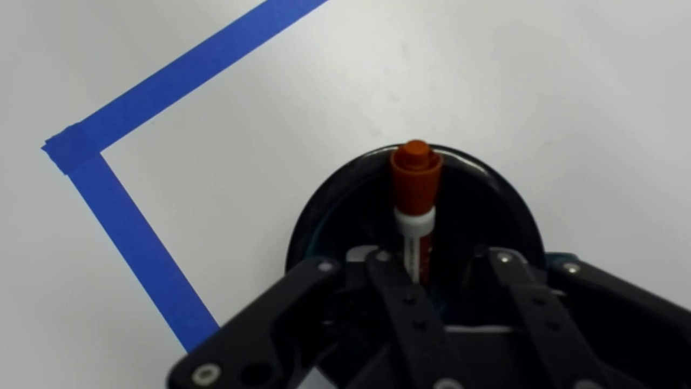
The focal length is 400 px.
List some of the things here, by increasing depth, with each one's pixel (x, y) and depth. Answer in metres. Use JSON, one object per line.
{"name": "orange marker", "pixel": [416, 169], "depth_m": 0.129}
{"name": "black bowl", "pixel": [476, 206], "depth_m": 0.161}
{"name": "blue tape", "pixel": [174, 296], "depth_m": 0.238}
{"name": "blue tape", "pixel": [70, 148], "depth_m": 0.246}
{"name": "blue tape", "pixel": [146, 100], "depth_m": 0.251}

